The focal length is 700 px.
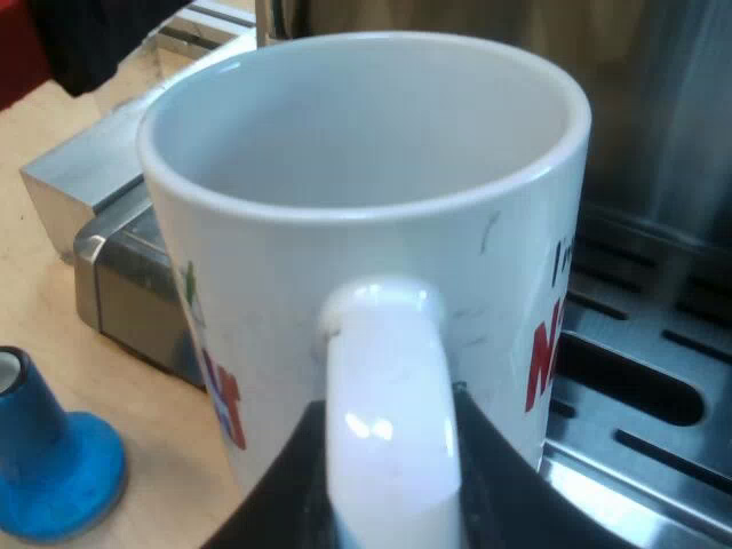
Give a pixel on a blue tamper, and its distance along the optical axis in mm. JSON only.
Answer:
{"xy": [50, 456], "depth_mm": 242}

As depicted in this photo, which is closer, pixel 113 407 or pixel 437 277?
pixel 437 277

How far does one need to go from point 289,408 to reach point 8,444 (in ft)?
0.481

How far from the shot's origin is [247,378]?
0.412ft

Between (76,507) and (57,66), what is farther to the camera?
(76,507)

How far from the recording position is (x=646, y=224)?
0.911ft

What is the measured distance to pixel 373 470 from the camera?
0.277 feet

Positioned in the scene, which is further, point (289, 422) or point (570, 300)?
point (570, 300)

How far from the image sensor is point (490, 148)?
158mm

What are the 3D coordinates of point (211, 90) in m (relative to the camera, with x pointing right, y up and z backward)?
(-0.035, 0.042, -0.151)

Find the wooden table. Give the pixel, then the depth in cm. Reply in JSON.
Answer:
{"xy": [47, 263], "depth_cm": 35.6}

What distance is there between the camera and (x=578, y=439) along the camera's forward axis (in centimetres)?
21.6

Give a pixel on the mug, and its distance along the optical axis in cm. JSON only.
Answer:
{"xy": [286, 287], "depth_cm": 10.8}

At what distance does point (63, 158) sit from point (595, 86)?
0.239 metres

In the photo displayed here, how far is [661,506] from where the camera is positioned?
20.1 centimetres

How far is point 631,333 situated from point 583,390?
3.2cm

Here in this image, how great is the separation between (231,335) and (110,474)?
170mm

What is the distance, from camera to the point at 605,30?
239 millimetres

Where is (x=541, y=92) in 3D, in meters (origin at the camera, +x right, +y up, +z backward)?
(0.034, 0.040, -0.143)

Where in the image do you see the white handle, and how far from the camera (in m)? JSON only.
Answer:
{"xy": [388, 423], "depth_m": 0.087}

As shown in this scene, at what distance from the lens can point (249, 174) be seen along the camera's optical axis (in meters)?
0.162
